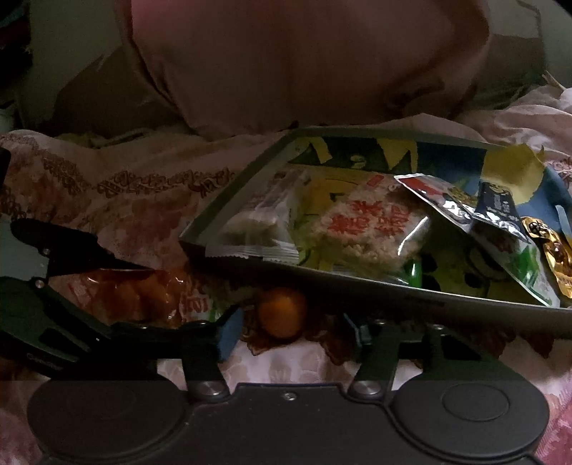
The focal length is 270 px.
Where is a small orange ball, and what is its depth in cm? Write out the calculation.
Location: (281, 312)
Opposite edges: (281, 287), (281, 340)
Apparent size = 340 - 287 = 53 px
Physical size ~ 3.3 cm
Depth = focal length * physical size / apparent size = 270 * 3.3 / 53 = 16.8 cm
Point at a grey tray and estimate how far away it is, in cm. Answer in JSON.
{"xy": [429, 303], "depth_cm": 13.3}
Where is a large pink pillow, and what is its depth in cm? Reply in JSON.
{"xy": [286, 53], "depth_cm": 48.3}
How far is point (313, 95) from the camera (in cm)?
53.9
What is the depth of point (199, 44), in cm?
47.1
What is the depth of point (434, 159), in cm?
29.1
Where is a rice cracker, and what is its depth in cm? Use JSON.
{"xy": [360, 228], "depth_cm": 17.1}
